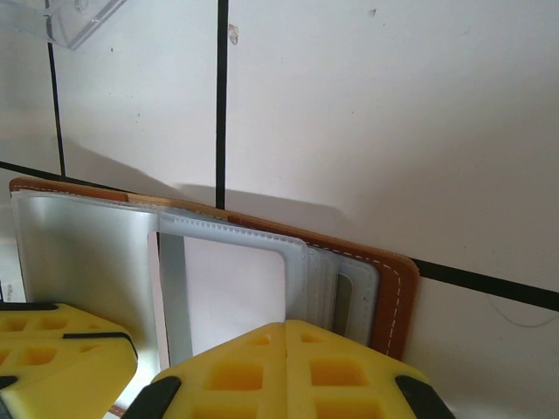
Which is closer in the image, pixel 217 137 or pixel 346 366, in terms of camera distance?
pixel 346 366

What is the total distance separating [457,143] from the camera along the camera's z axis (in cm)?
7.4

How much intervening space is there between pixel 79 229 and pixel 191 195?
0.170ft

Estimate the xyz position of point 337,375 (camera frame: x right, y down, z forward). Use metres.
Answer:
(0.012, 0.034, 0.071)

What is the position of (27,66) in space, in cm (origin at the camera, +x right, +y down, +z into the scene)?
(-12.1, -7.0, 16.4)

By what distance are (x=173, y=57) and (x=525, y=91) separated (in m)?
0.10

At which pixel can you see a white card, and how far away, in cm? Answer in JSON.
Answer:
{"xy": [231, 279], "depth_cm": 10.6}

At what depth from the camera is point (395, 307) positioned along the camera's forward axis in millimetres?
84

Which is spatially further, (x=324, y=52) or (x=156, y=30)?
(x=156, y=30)

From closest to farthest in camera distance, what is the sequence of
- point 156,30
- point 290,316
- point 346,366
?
1. point 346,366
2. point 290,316
3. point 156,30

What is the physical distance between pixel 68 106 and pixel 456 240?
16.1cm

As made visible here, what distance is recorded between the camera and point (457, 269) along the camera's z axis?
7.8 centimetres

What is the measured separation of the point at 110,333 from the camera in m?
0.13

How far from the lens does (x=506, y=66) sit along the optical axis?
0.219 feet

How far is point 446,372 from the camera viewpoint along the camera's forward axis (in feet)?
0.27

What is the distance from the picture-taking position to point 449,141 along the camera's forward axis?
0.244ft

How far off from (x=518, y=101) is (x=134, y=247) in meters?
0.12

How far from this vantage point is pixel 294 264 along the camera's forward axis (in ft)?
0.30
